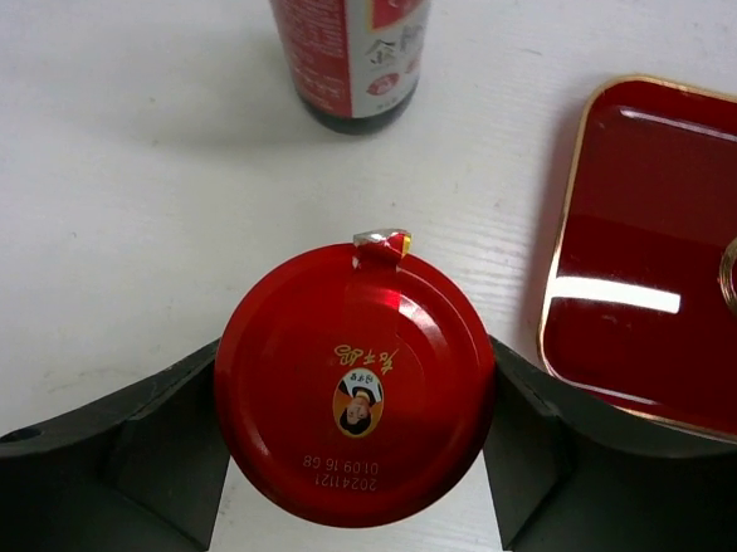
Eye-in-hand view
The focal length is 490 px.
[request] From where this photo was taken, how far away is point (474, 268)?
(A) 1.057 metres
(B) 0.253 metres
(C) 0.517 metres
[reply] B
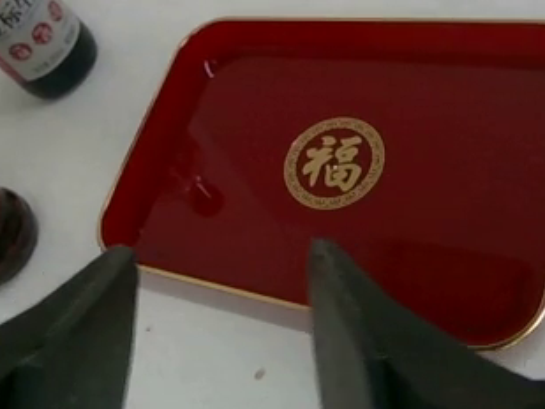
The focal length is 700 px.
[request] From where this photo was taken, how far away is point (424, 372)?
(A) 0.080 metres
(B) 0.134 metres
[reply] A
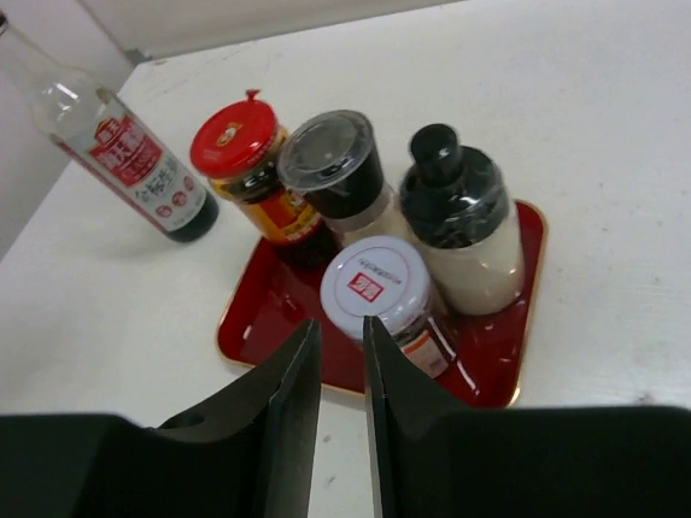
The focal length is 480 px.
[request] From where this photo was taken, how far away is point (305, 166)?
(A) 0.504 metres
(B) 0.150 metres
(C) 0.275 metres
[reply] C
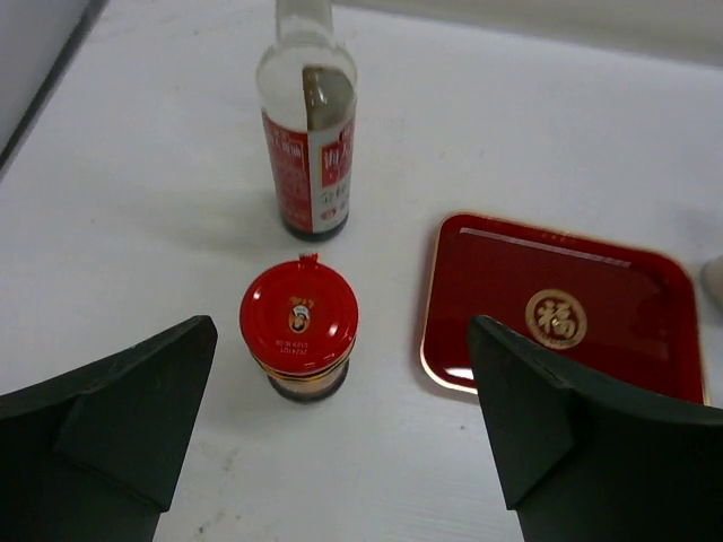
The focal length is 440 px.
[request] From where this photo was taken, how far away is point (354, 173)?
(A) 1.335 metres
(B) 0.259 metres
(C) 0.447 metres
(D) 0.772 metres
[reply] C
